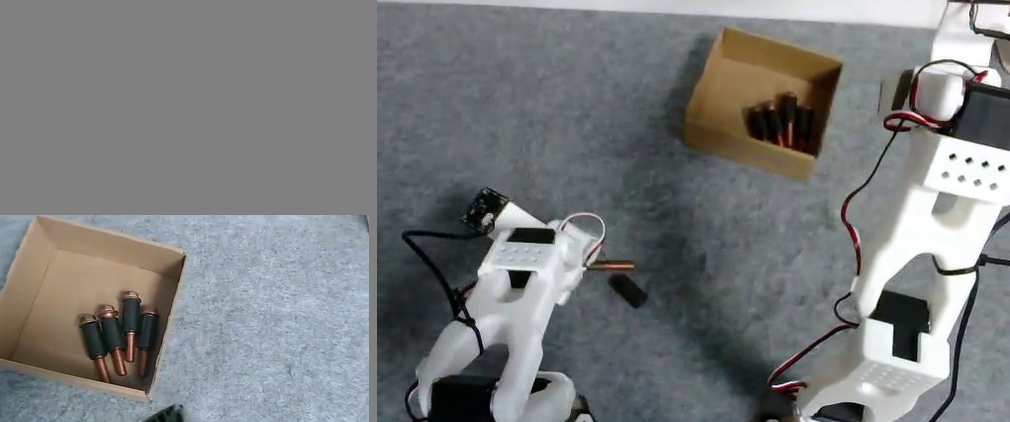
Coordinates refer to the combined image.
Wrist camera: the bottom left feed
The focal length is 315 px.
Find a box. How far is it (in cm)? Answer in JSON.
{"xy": [17, 292], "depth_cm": 31.6}
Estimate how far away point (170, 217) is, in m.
0.383
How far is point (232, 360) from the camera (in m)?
0.339
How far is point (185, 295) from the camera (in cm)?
35.6
